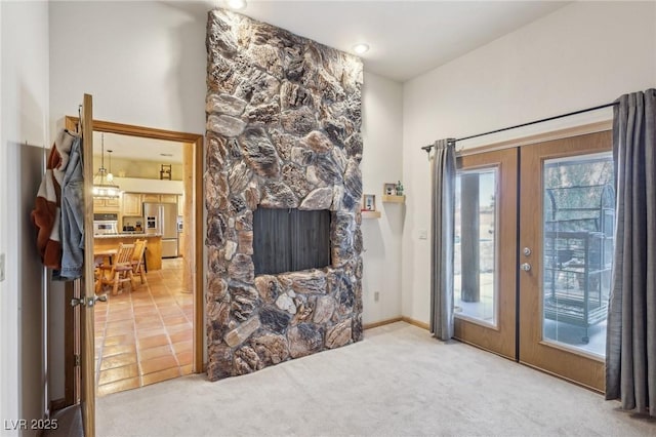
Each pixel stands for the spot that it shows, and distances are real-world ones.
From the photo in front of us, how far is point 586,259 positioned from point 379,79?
9.84 ft

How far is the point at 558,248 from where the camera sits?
2.95 meters

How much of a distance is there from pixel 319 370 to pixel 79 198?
2.33 m

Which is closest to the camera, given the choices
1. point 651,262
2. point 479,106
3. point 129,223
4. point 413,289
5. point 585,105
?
point 651,262

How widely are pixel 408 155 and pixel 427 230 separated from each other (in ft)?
3.38

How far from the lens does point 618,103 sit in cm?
244

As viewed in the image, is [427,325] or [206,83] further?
[427,325]

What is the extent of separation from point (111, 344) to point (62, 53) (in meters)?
2.93

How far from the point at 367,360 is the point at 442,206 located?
1844mm

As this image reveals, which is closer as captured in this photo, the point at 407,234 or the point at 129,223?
the point at 407,234

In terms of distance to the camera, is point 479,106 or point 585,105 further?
point 479,106

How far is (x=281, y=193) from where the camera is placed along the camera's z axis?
321cm

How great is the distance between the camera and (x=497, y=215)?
3395 millimetres

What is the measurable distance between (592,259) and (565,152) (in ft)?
3.04

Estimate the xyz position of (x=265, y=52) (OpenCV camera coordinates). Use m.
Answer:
(-0.59, -1.56, 3.12)

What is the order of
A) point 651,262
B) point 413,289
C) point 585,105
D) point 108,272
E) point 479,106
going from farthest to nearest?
point 108,272 > point 413,289 > point 479,106 > point 585,105 > point 651,262

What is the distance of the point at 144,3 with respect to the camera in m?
2.75

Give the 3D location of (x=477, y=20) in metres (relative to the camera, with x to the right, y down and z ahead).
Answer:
(1.38, -1.83, 3.05)

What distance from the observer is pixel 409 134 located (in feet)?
14.3

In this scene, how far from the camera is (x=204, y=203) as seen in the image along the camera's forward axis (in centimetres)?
297

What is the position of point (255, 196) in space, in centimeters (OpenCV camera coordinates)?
(-67, -20, 305)

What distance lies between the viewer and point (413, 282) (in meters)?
4.35

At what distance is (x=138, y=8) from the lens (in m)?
2.73
